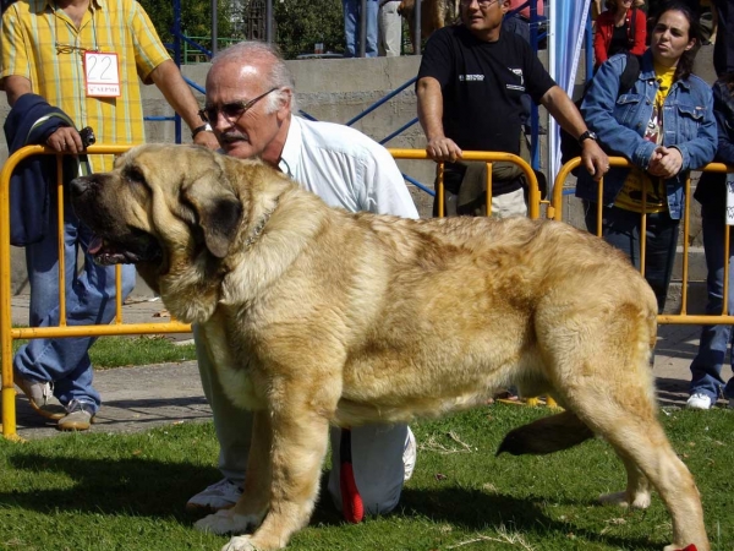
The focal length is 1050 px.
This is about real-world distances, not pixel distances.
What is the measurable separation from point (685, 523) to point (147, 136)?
10.3 meters

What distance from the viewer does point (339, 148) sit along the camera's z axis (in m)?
4.96

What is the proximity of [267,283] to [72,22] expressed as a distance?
346 cm

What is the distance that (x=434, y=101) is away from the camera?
7023mm

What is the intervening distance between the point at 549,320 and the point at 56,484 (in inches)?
104

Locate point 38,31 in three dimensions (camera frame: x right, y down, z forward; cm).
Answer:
(-210, -156, 671)

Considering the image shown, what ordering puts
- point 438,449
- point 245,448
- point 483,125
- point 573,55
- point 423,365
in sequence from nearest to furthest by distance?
point 423,365, point 245,448, point 438,449, point 483,125, point 573,55

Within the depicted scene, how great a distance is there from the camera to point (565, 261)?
4293 mm

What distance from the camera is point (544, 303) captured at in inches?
167

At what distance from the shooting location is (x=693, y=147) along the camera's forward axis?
7.12m

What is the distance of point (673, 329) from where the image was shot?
9.90m

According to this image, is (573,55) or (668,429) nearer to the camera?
(668,429)

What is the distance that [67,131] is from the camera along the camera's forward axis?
20.3 feet

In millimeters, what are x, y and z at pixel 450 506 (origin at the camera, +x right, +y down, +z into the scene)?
(400, 1101, 5023)

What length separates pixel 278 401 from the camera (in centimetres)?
415

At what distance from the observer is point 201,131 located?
5621mm

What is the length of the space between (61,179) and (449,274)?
301cm

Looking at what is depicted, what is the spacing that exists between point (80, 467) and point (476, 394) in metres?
2.34

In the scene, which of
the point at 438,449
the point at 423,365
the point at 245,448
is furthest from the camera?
the point at 438,449

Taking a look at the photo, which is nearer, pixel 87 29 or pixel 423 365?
pixel 423 365

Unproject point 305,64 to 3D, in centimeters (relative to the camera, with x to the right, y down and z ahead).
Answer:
(-85, -289, 1441)

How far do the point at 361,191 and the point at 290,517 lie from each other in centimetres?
160

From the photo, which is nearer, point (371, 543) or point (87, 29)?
point (371, 543)
